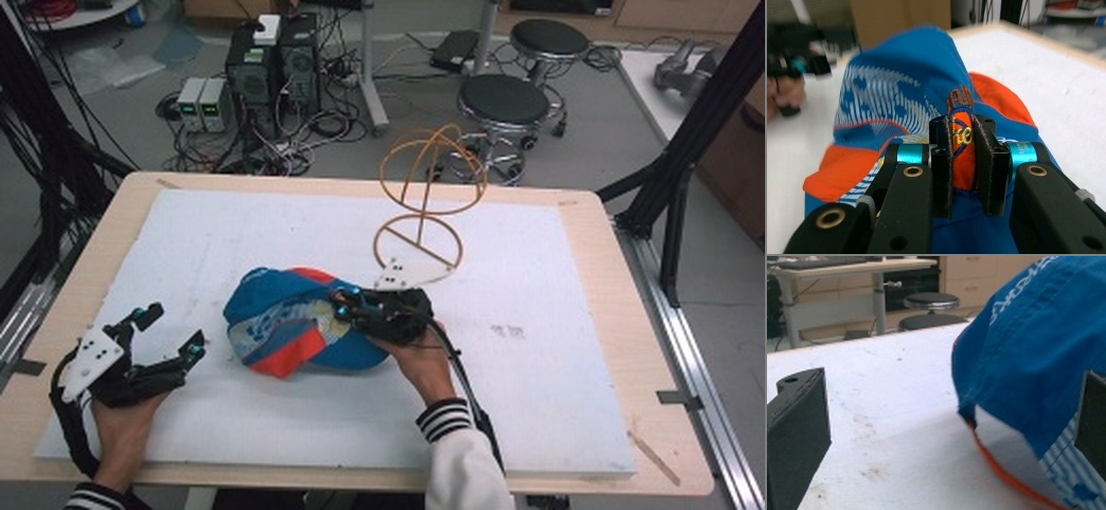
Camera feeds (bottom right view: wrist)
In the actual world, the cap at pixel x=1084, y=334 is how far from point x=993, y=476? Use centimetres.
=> 9.8 cm
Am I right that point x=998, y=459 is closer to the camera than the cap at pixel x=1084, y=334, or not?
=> No
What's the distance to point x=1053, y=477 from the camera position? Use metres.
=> It's roughly 0.164 m from the lens.
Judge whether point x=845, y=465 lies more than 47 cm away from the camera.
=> No
